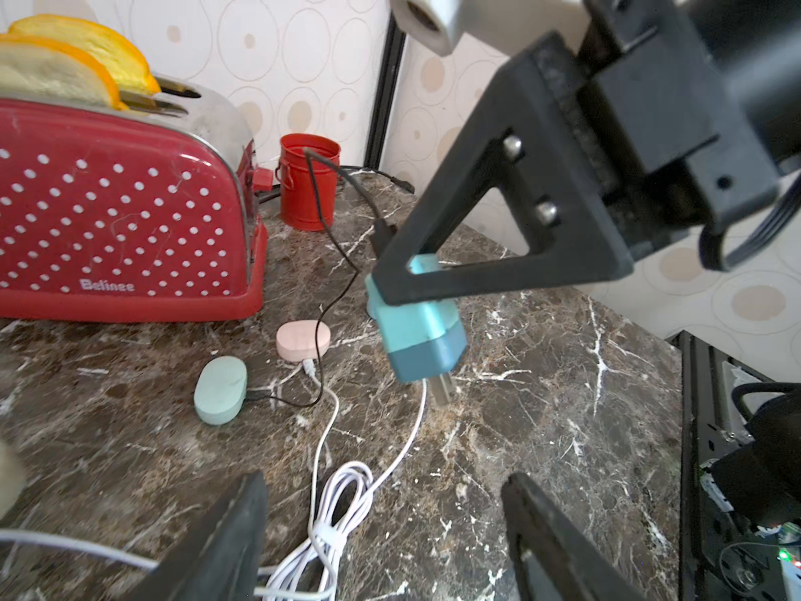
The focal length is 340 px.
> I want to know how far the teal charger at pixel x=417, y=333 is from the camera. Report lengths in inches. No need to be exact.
Roughly 5 inches from the viewpoint.
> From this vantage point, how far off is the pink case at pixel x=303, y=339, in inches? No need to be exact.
The pink case at pixel x=303, y=339 sits about 15 inches away.
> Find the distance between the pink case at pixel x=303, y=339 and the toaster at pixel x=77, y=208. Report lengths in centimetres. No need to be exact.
Around 22 centimetres.
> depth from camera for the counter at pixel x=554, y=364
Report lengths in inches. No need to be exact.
It's 18 inches away.
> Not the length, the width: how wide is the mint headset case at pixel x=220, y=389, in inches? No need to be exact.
It's about 2 inches across.
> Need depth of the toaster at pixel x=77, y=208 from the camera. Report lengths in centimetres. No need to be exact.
Approximately 28 centimetres.
